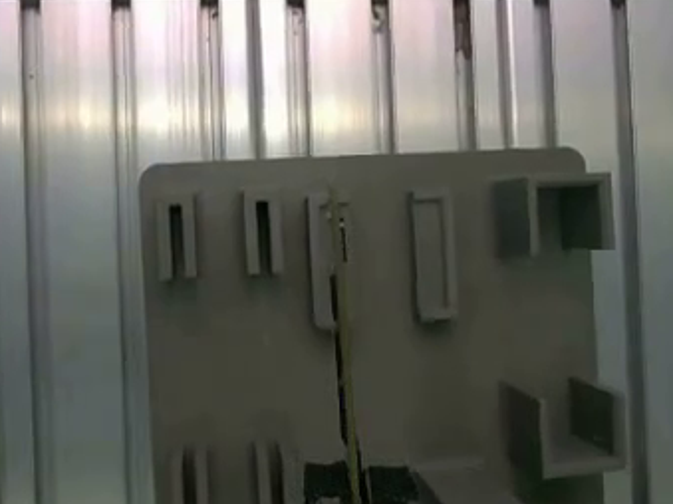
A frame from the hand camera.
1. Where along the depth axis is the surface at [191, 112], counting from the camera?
Around 351 mm.
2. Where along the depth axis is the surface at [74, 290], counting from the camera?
Around 346 mm.
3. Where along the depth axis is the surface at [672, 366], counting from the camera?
Around 392 mm.
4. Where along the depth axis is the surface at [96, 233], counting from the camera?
Around 346 mm.
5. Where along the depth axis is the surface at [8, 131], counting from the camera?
Around 339 mm.
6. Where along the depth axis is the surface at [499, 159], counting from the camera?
Around 367 mm.
